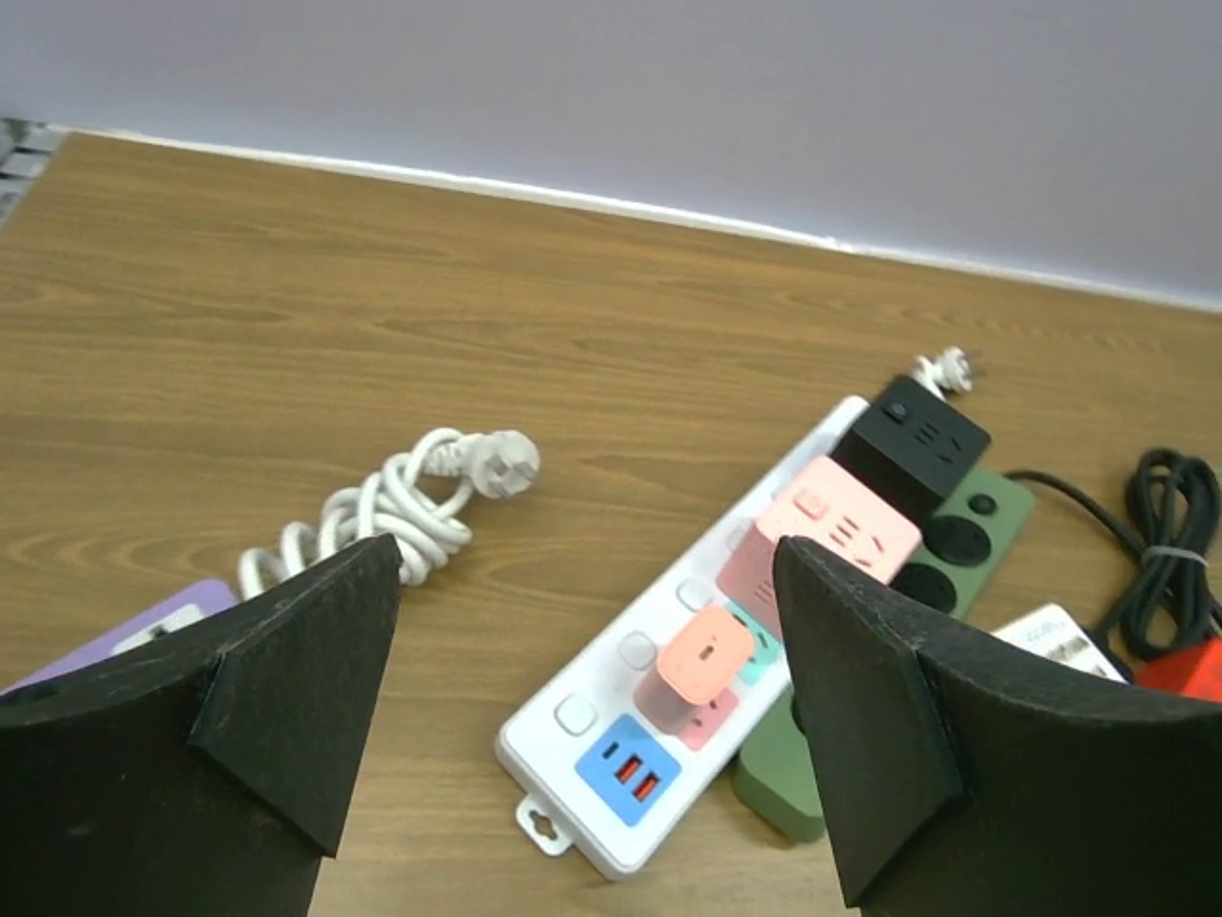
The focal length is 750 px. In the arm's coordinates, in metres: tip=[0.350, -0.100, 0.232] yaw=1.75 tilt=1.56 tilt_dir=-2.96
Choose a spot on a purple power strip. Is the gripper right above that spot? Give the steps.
Purple power strip: at (210, 597)
Spot straight below the gripper: (503, 819)
Offset right in the image ≈ -0.131 m
Offset up in the image ≈ 0.070 m
Image right, in the arm's axes = (cos(yaw), sin(yaw)) = (cos(1.75), sin(1.75)) = (-0.178, 0.984)
Image up, in the arm's axes = (-sin(yaw), cos(yaw)) = (-0.984, -0.178)
Move = offset right · image right + offset up · image up = -0.131 · (-0.178, 0.984) + 0.070 · (-0.984, -0.178) = (-0.046, -0.141) m
Target = tip + move = (0.350, -0.100) + (-0.046, -0.141) = (0.304, -0.241) m
Distance to move = √((-0.046)² + (-0.141)²) = 0.148 m
Lined up (within 0.02 m)? 0.148 ≥ 0.02, so no
